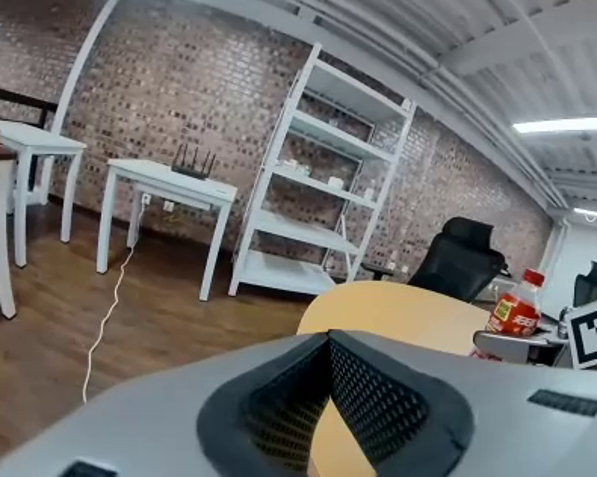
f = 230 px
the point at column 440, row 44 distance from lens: 65.2 inches
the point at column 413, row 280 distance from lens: 54.0 inches
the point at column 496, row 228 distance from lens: 122.8 inches
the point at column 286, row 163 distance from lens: 63.9 inches
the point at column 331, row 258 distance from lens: 99.6 inches
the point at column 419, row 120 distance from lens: 91.0 inches
